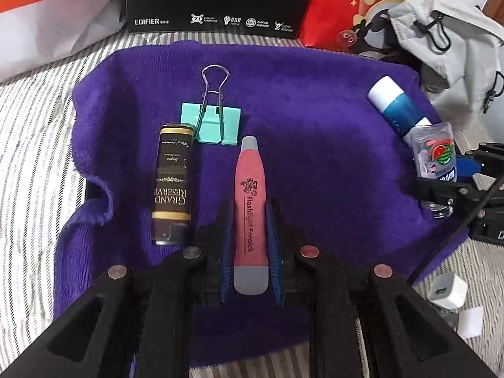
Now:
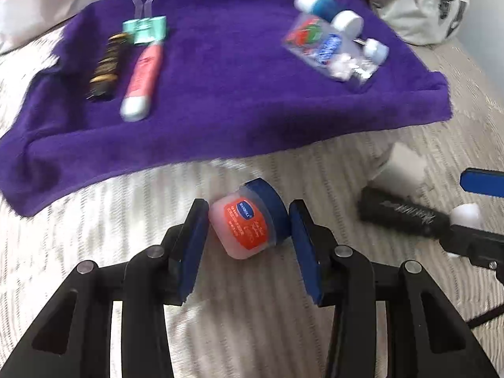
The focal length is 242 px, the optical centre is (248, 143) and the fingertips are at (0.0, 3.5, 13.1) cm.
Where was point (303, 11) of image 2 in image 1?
[378, 109]
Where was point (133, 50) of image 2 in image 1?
[200, 153]
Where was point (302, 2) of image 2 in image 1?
[379, 98]
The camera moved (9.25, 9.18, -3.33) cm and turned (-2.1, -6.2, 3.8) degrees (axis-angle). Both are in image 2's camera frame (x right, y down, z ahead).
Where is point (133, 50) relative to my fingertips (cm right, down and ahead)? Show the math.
Match in image 1: (200, 153)
Lens distortion: too large to triangulate
Depth by eye ≈ 19.9 cm
Right of the camera ≈ -11.0 cm
Down from the camera ≈ -8.8 cm
From the fingertips = (right, down, depth) - fingertips = (-11.0, -8.8, 19.9) - (0.0, 3.5, 13.1) = (-11.0, -12.3, 6.8) cm
Would closing now pinch that exact spot? no
